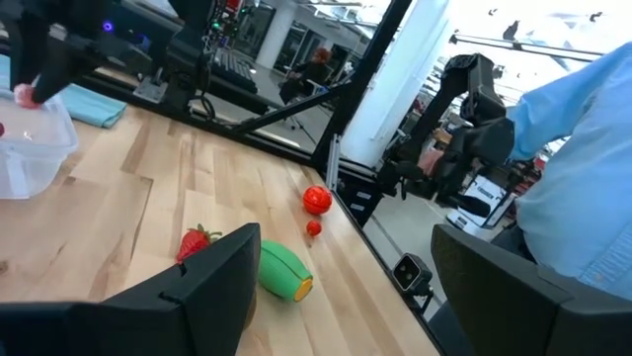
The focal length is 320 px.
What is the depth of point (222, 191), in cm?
52.3
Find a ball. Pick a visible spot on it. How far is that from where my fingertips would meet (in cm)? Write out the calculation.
Where the fingertips would meet: at (348, 237), depth: about 11.0 cm
Ball: at (317, 196), depth: about 59.5 cm
Forward = object depth - fingertip depth = 59.5 - 11.0 = 48.5 cm
Right of the fingertips: about -1.2 cm
Down from the fingertips: about 0.9 cm
Total distance = sqrt(forward^2 + right^2 + down^2) = sqrt(48.5^2 + (-1.2)^2 + 0.9^2) = 48.5 cm
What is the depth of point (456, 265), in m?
0.09
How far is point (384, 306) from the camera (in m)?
0.44
